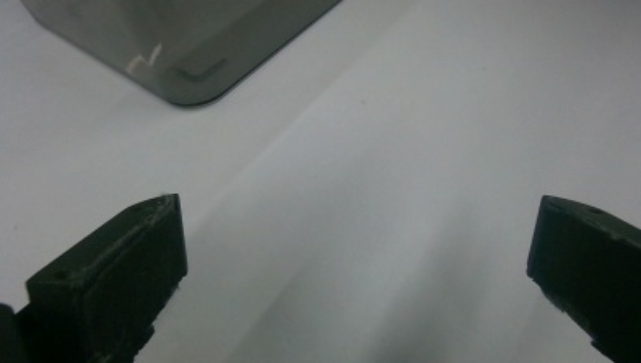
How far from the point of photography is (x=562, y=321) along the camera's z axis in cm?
12.2

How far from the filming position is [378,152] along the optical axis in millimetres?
164

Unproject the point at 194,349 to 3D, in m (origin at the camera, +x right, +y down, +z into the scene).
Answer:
(-0.044, 0.058, 0.121)

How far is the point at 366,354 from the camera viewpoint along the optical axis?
0.390ft

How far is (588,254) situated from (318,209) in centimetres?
9.8

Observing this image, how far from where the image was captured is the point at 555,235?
7.4cm

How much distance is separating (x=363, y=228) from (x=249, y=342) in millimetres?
60

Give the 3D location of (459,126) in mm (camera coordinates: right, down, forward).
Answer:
(68, -27, 172)

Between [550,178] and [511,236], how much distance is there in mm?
37

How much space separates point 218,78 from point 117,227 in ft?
0.465

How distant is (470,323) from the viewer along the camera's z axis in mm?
123

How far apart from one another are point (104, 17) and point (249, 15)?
91 millimetres

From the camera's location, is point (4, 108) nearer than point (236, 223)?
No

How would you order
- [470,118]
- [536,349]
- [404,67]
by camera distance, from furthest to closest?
[404,67] → [470,118] → [536,349]

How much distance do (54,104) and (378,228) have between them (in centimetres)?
18.1

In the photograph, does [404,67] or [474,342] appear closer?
[474,342]

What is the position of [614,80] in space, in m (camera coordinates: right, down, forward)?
(0.157, -0.054, 0.185)

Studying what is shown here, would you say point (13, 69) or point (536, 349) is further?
point (13, 69)

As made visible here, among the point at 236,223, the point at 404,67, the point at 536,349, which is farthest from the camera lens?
the point at 404,67

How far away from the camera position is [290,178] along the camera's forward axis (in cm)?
15.8

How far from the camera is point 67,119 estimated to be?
18.2 cm

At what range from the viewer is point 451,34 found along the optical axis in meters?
0.211

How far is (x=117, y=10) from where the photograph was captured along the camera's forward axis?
0.476 ft
